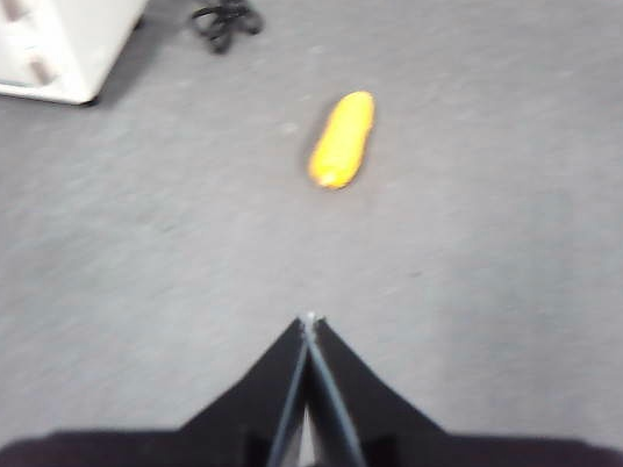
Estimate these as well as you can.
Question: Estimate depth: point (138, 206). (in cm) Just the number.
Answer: 53.0

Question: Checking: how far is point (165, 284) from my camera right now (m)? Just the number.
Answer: 0.485

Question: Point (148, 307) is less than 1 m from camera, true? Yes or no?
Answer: yes

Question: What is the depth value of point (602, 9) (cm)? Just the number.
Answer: 74.6

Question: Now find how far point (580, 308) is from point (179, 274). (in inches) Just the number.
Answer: 14.8

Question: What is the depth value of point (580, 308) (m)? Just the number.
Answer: 0.492

